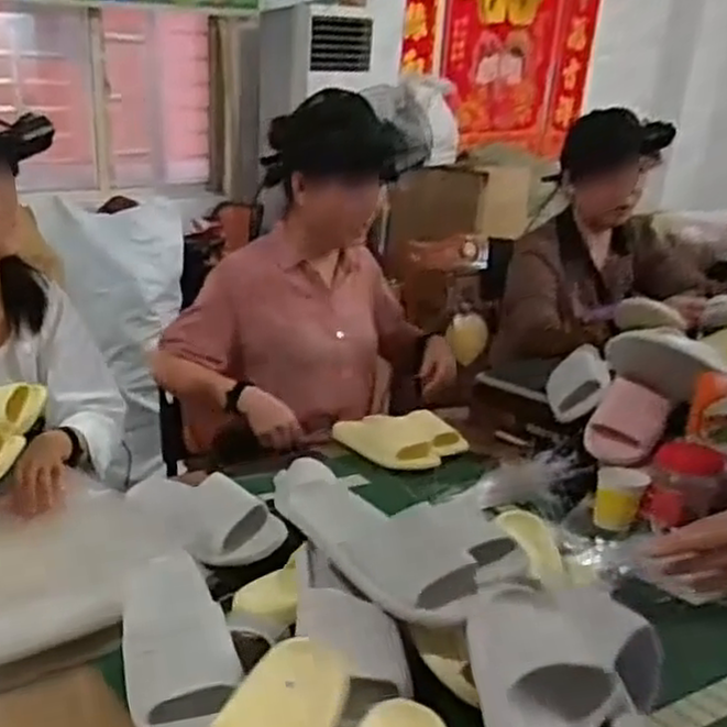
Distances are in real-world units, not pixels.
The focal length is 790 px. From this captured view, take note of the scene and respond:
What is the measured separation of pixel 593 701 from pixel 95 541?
0.721 metres

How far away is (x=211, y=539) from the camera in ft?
3.391

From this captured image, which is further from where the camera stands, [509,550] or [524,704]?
[509,550]

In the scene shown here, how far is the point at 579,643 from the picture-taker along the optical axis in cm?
80.4

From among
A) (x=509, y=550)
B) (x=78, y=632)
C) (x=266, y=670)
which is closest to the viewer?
(x=266, y=670)

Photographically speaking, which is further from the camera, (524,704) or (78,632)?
(78,632)

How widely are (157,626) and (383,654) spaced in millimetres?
232

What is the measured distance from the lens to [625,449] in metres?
1.503

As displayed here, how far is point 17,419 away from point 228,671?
0.588 metres

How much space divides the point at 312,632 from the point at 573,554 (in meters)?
0.546

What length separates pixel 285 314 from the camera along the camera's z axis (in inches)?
67.53

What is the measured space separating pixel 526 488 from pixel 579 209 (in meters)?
1.147

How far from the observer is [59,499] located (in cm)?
112.9

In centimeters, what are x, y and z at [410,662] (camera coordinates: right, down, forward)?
(5.0, 30.7, 79.3)

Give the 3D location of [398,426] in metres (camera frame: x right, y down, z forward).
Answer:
(0.066, 0.137, 1.689)

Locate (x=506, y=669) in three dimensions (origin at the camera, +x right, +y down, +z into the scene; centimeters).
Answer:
(12.6, 27.2, 70.0)

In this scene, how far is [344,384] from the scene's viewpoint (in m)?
1.768

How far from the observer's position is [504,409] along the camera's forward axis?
74.99 inches

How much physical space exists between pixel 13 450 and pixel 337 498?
0.509 meters

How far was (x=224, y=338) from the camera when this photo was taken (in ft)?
5.742

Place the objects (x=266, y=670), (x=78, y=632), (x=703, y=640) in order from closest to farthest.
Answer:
1. (x=266, y=670)
2. (x=78, y=632)
3. (x=703, y=640)

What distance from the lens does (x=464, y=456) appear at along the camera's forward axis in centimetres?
173.4
